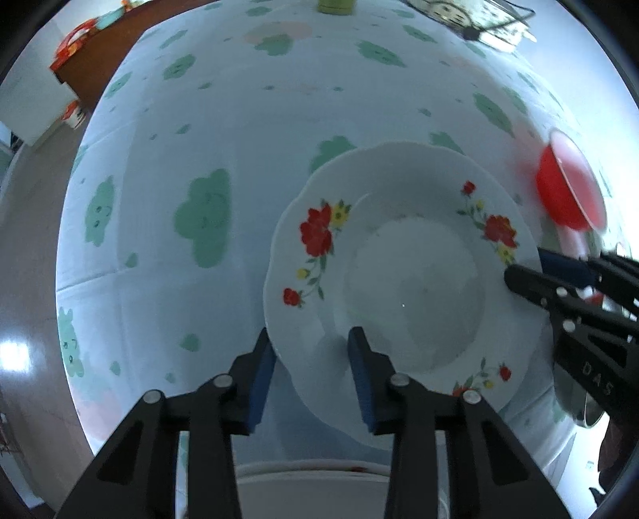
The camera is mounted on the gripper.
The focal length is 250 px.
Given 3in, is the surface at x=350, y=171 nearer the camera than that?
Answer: Nope.
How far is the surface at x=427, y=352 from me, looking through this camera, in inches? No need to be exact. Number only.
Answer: 5
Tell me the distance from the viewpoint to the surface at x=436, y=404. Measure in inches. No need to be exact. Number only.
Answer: 3
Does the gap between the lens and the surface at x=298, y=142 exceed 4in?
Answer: Yep.
